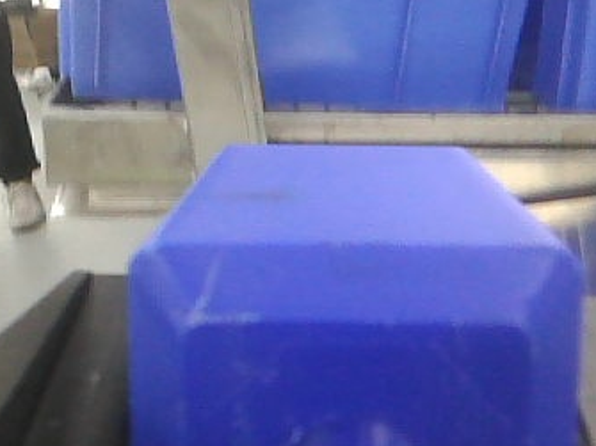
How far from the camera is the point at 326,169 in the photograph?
0.337 ft

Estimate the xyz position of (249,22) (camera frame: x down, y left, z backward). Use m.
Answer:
(-0.161, 0.039, -0.690)

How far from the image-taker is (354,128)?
790 mm

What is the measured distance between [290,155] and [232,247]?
31 mm

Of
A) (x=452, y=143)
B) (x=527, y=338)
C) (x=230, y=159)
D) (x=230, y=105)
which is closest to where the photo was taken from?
(x=527, y=338)

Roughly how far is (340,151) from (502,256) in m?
0.039

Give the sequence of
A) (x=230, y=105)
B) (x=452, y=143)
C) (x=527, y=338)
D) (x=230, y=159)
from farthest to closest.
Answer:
1. (x=452, y=143)
2. (x=230, y=105)
3. (x=230, y=159)
4. (x=527, y=338)

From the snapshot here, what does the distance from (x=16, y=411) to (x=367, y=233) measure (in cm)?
3.6

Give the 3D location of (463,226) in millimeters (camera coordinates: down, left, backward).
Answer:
(0, -16, -83)

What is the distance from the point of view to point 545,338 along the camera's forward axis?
74 mm

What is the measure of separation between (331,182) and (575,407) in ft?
0.115

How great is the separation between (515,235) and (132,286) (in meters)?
0.035

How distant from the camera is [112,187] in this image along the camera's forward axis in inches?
30.91

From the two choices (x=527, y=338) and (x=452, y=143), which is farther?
(x=452, y=143)

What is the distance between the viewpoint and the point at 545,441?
77 mm

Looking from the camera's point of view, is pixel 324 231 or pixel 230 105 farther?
pixel 230 105

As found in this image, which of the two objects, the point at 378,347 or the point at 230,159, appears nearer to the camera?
the point at 378,347

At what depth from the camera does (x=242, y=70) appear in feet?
2.288

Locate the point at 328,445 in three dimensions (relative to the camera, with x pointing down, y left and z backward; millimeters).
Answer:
(19, -3, -75)

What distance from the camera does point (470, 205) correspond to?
0.294 ft

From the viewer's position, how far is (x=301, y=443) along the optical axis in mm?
76

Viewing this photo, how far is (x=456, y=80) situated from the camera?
869 mm
